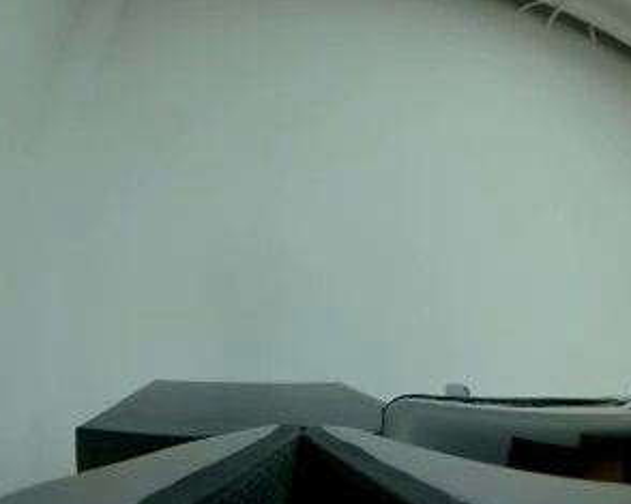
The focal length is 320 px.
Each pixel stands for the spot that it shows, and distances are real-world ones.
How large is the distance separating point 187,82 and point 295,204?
1.815ft

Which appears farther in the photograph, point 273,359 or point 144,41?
point 144,41

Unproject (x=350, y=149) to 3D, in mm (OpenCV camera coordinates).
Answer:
(110, -317, 975)

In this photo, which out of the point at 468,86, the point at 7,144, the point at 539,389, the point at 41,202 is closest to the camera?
the point at 7,144

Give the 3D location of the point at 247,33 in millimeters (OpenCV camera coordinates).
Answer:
(-232, -788, 1028)

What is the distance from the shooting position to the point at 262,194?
0.903m

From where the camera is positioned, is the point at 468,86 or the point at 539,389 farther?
the point at 468,86

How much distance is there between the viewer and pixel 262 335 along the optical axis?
2.698 ft

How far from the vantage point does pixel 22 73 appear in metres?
0.691

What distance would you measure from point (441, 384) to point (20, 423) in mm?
1227

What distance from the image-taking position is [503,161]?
41.78 inches

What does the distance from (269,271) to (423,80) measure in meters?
0.882

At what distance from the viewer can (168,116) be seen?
913mm

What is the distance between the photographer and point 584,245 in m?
1.052

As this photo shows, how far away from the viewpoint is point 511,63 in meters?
1.195

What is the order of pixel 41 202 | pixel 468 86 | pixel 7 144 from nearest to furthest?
pixel 7 144 < pixel 41 202 < pixel 468 86

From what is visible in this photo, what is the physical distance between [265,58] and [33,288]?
1032 mm

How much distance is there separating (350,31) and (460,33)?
19.63 inches

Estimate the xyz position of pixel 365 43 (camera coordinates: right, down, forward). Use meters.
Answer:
(0.192, -0.769, 1.086)

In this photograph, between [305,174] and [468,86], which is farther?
[468,86]

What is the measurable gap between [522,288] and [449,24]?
1111mm

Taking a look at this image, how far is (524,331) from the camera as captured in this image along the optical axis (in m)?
0.938

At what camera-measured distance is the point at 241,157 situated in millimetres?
917
